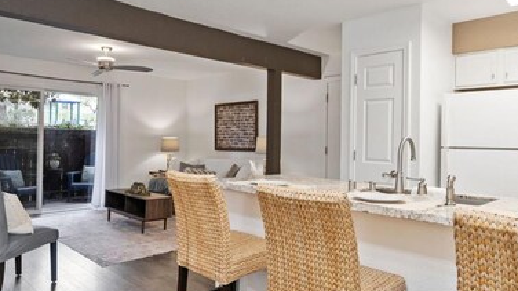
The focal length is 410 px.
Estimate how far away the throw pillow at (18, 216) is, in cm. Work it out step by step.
Edges: (15, 194), (21, 234)
Physical span ≈ 32.5 cm
Apparent span = √((21 - 15)² + (234 - 194)²) = 40 px
Distance from the camera = focal length × physical span / apparent span = 410 × 32.5 / 40 = 333.1 cm
